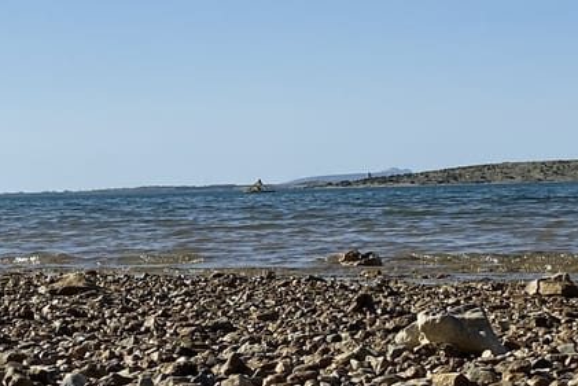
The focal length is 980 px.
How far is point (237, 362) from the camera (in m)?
5.961
